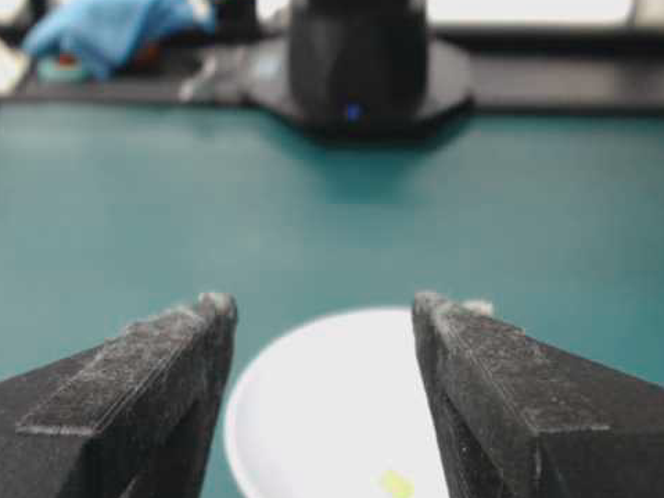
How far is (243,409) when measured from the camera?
0.41m

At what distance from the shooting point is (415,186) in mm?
696

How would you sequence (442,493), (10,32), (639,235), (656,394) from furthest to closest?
1. (10,32)
2. (639,235)
3. (442,493)
4. (656,394)

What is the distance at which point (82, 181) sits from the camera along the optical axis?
701 mm

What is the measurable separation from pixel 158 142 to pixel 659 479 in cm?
70.7

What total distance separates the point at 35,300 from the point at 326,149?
0.27 m

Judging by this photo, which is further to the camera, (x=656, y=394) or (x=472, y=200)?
(x=472, y=200)

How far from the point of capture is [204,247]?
0.63 metres

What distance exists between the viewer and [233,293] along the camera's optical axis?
0.58 meters

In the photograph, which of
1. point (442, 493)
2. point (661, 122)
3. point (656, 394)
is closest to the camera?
point (656, 394)

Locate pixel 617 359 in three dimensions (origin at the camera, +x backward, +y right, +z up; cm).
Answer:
(-53.3, 17.0, -6.6)

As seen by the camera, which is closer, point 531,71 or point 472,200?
point 472,200

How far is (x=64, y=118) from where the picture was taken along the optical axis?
0.79 meters

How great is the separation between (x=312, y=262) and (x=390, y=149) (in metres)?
0.17

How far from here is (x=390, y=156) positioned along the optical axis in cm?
73.6

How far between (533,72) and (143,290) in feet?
1.53

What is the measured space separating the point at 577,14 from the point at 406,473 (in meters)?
0.76

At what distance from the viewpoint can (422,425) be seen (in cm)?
46.3

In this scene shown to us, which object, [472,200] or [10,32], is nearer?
[472,200]

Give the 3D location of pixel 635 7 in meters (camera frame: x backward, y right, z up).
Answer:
(-1.160, 0.388, 0.308)

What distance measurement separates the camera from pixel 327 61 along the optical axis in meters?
0.74

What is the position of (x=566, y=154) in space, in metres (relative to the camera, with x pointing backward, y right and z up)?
(-0.739, 0.192, 0.077)

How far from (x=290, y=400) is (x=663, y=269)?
11.80 inches
